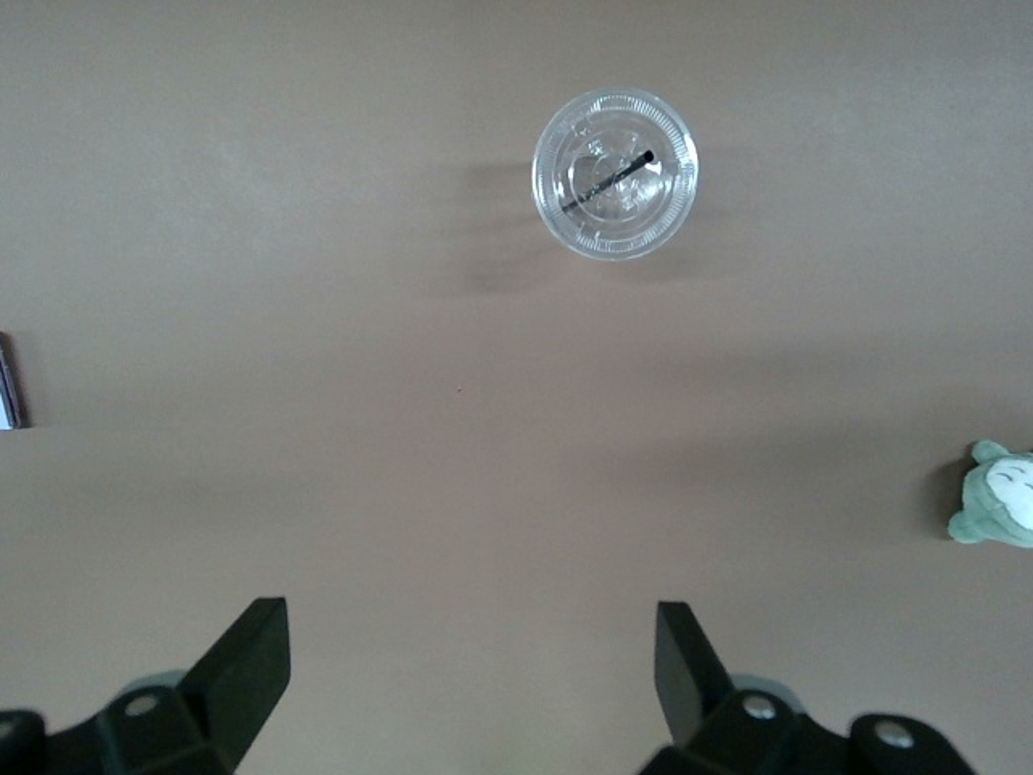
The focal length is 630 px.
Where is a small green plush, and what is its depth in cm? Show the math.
Location: (1001, 496)
Opposite edges: (989, 540), (996, 442)
Span in pixels = sqrt((996 - 989)**2 + (540 - 442)**2) = 98 px
True span ~ 8.5 cm
Distance = focal length * true span / span in pixels = 630 * 8.5 / 98 = 54.6 cm
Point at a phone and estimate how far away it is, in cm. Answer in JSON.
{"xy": [8, 383], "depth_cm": 53.9}
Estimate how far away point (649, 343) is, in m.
0.532
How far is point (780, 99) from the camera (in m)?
0.487
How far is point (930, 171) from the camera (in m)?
0.498
